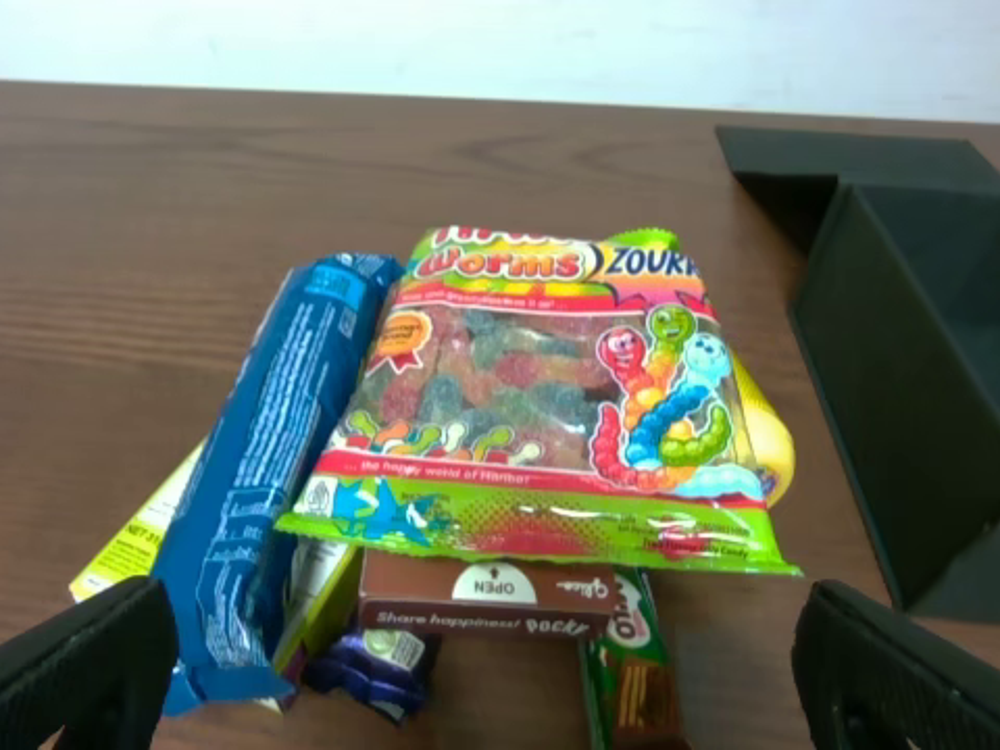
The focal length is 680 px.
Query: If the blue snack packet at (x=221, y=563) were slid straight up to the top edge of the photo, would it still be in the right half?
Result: no
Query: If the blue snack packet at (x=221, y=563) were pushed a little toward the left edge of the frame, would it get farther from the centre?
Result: yes
